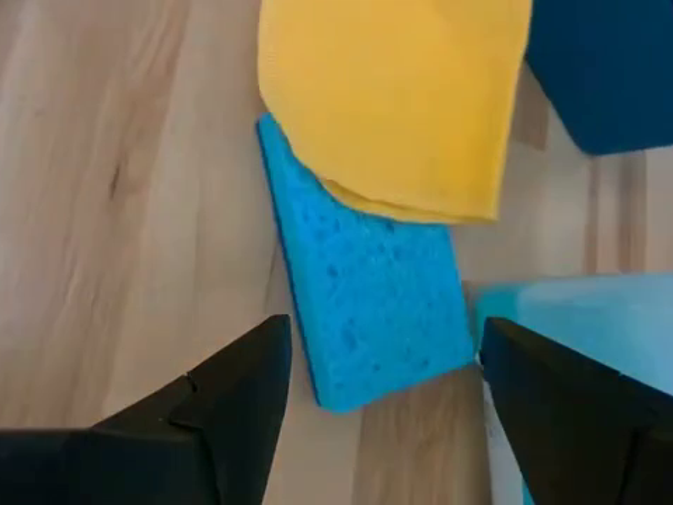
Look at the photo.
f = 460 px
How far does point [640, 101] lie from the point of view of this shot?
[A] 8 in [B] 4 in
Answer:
A
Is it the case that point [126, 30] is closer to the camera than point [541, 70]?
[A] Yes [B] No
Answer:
A
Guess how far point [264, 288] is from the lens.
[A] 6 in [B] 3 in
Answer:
A
